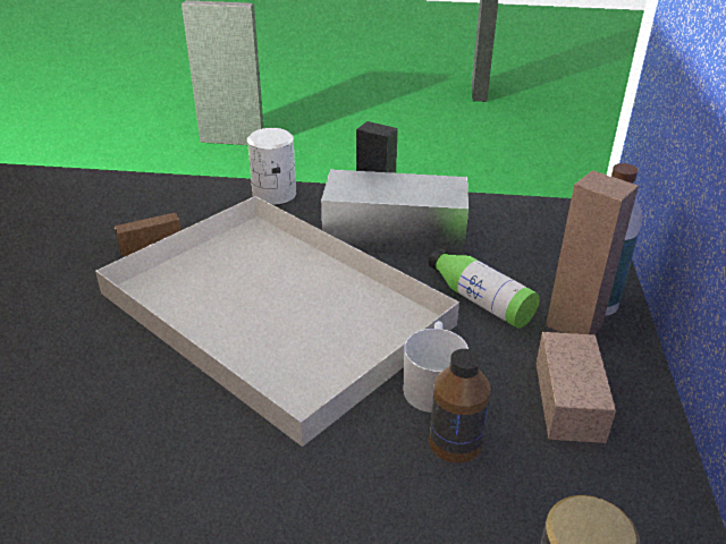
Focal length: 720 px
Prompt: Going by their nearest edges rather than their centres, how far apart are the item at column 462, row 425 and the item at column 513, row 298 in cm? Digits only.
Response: 18

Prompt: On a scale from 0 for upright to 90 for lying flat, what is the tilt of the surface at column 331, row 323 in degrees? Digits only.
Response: 90

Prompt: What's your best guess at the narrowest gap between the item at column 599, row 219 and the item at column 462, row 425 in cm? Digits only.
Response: 21

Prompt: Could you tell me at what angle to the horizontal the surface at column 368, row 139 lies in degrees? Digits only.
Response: 90

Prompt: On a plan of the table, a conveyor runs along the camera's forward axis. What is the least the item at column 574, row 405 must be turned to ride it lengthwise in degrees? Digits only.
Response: 5

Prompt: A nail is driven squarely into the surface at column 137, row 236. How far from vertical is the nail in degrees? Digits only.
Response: 90

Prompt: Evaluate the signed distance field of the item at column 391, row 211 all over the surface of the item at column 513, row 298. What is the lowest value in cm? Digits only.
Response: 3

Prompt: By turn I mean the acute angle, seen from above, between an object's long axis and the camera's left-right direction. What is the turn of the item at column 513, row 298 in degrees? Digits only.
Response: 48

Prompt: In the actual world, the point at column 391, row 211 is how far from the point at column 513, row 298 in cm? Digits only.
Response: 23

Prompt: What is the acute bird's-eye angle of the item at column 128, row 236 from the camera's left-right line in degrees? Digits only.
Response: 26

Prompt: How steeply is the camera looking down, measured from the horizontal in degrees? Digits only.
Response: 36

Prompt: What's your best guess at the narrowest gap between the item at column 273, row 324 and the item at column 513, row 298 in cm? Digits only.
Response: 4

